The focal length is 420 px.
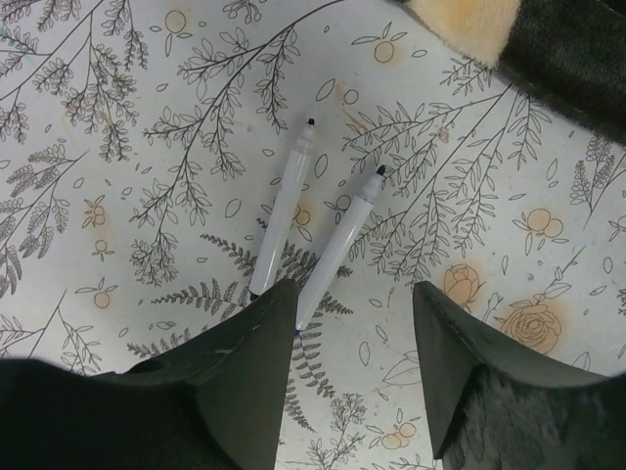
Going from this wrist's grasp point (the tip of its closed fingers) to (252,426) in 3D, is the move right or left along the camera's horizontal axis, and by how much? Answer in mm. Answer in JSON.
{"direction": "left", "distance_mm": 27}

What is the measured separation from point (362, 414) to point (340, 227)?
0.313 feet

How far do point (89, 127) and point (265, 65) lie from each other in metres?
0.086

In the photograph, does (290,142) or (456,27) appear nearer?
(456,27)

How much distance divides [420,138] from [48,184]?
0.173m

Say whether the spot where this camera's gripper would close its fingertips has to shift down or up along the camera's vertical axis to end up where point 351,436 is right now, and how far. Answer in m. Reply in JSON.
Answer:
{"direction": "down", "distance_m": 0.081}

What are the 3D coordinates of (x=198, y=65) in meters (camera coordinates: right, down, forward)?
(-0.049, -0.073, 0.188)

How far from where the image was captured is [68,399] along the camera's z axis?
0.040m

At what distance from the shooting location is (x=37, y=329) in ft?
0.748

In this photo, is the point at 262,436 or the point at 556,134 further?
the point at 556,134

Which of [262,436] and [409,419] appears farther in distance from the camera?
[409,419]

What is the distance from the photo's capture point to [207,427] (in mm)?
64

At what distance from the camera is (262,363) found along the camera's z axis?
9.9 centimetres

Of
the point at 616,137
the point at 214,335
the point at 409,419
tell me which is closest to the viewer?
the point at 214,335

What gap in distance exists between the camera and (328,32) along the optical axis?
17.6 cm

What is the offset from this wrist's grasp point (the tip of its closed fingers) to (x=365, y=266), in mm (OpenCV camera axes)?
(9, -5, 44)

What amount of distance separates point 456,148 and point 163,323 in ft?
0.528

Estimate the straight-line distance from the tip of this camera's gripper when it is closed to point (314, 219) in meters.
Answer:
0.053

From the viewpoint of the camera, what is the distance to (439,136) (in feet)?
0.576

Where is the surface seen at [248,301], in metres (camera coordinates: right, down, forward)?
(-0.030, 0.031, 0.205)

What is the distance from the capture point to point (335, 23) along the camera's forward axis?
17.5 cm

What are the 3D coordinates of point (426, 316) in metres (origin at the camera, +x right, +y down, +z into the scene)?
(0.032, 0.023, 0.117)

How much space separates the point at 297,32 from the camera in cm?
17.8

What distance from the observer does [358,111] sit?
18.0 centimetres

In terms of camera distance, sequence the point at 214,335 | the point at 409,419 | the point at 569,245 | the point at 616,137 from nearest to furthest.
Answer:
the point at 214,335, the point at 616,137, the point at 569,245, the point at 409,419

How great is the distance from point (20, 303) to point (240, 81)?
15.8 centimetres
